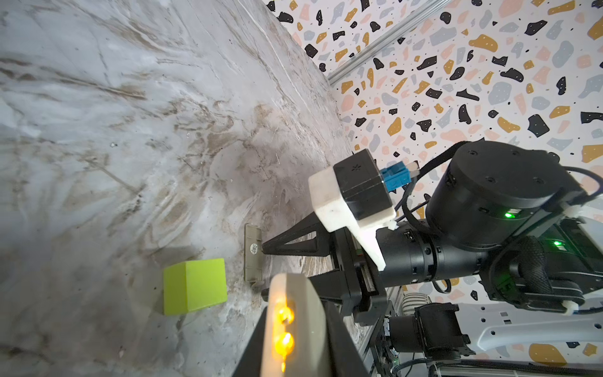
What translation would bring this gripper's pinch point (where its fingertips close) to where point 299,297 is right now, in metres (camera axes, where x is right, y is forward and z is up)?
(0.002, -0.020, 0.019)

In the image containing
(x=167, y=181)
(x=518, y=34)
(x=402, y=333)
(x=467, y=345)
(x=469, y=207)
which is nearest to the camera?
(x=469, y=207)

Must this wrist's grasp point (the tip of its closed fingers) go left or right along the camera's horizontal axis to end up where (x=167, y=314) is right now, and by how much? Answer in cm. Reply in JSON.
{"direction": "left", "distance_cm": 8.6}

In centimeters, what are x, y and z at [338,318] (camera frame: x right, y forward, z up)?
(1.5, 7.7, -4.1)

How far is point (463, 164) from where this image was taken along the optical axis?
149 mm

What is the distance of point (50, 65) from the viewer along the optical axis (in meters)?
0.137

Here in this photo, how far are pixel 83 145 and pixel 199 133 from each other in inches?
3.72

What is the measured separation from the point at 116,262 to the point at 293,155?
287 millimetres

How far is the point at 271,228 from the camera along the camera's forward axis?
0.265 metres

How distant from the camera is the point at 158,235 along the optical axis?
0.157m

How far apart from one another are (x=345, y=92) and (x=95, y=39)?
81.4cm

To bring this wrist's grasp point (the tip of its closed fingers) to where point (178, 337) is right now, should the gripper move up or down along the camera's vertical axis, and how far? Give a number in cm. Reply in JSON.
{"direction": "down", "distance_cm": 4.0}

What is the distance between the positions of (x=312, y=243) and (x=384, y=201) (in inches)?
5.00

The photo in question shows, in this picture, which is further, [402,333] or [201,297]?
[402,333]

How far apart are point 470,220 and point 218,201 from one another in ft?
0.693

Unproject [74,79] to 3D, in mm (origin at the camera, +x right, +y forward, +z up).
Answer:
(-152, 145, 76)

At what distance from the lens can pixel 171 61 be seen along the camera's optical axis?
217mm

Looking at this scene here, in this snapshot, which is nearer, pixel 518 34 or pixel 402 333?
pixel 402 333

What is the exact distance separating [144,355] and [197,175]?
131 mm

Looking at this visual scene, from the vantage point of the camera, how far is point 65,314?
0.360 ft

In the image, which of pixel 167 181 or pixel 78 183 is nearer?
pixel 78 183

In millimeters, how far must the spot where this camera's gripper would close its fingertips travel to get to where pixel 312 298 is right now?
26

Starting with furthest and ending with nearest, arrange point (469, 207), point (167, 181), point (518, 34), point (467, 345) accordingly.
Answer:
point (518, 34) > point (467, 345) > point (167, 181) > point (469, 207)

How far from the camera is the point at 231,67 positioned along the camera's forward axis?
304mm

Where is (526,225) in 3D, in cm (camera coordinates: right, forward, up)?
(17.1, 15.7, -1.8)

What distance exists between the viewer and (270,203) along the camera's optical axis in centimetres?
27.9

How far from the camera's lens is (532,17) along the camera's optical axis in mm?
583
